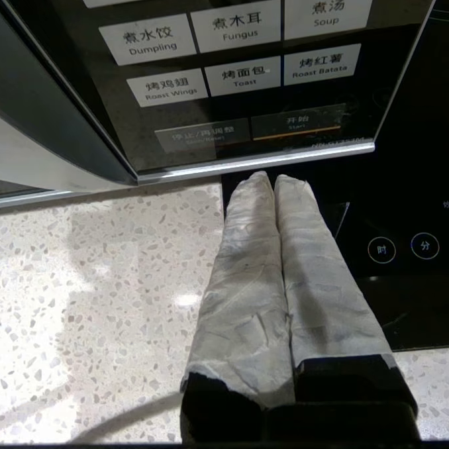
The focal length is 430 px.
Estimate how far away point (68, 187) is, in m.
0.151
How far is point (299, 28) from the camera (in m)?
0.113
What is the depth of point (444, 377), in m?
0.179
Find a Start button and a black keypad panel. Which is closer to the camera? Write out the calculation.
Start button: at (296, 122), depth ~ 15.7 cm
Black keypad panel: at (230, 51), depth ~ 11.8 cm
Compare the depths: 11.8 < 15.7
Closer to the camera: black keypad panel
